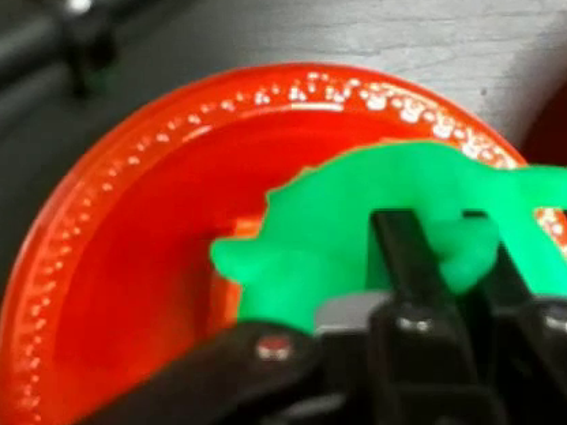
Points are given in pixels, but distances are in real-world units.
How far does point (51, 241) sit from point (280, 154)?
71mm

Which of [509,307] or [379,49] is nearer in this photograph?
[509,307]

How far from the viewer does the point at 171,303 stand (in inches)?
12.19

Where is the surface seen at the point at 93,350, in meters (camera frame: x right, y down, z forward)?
(-0.055, 0.040, 0.289)

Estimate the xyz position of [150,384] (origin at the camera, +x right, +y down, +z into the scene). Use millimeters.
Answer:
(-15, 19, 114)

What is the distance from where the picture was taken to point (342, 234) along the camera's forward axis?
0.180m

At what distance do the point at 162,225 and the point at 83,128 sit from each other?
0.168 ft

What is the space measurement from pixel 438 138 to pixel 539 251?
13.2 cm

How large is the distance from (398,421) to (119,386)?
0.675 feet

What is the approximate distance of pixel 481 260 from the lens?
149 millimetres

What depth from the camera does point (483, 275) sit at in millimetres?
146

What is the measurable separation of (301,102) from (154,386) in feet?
0.592

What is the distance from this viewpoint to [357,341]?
0.132 meters

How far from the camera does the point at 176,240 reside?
0.994 feet

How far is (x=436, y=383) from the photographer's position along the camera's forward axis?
109mm

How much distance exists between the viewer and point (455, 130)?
0.952 ft

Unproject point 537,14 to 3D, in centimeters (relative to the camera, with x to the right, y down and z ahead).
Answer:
(9.0, -7.1, 35.7)

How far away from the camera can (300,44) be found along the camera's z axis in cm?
34.1

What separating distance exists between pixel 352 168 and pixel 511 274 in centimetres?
4.8
